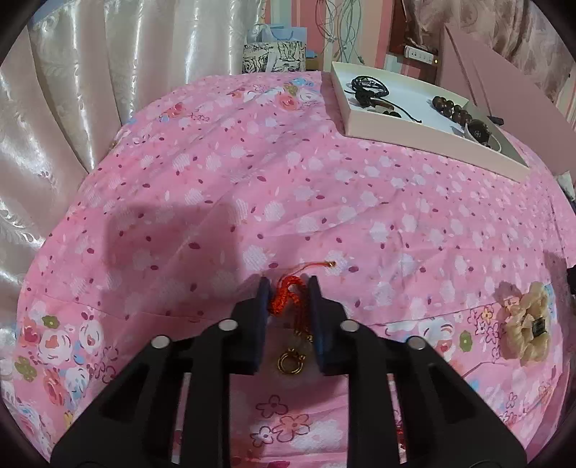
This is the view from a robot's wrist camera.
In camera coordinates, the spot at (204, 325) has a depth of 11 centimetres.
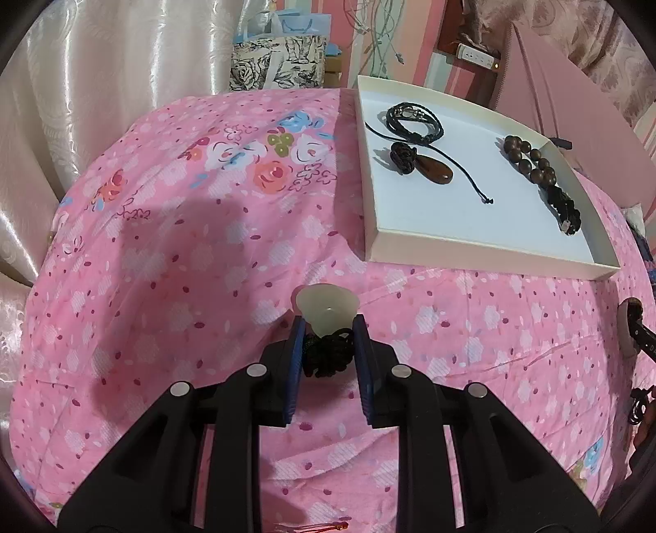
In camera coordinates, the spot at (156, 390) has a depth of 10 centimetres.
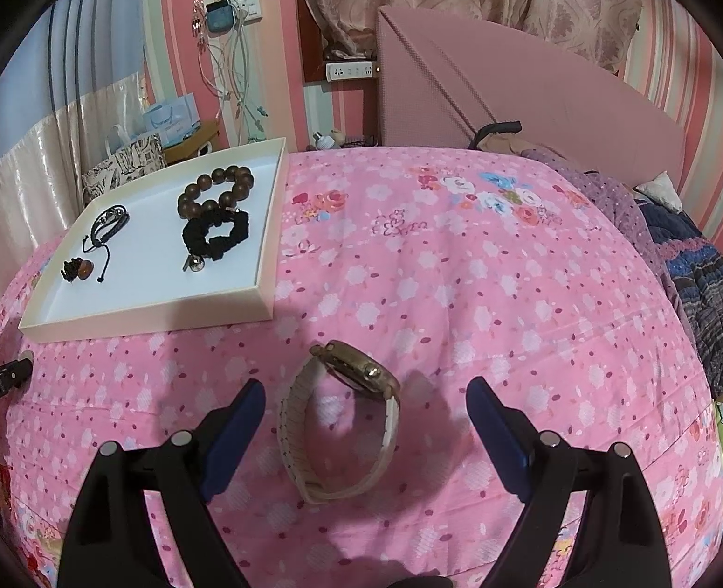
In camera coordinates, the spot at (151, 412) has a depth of 14 centimetres.
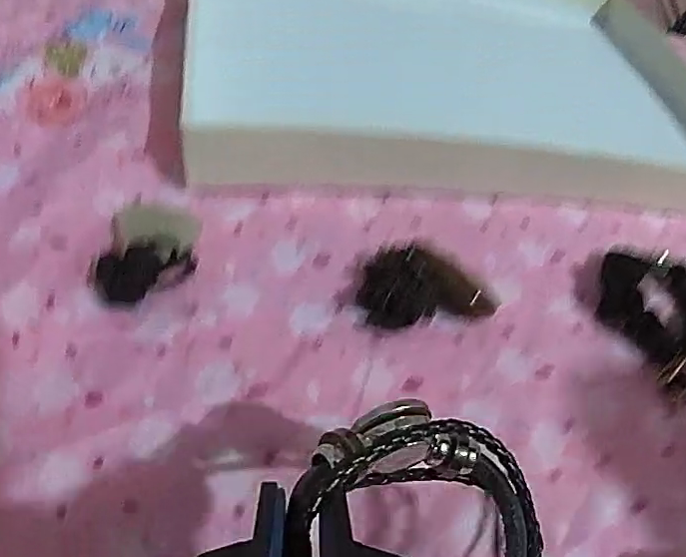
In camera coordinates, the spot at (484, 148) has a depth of 25 centimetres.
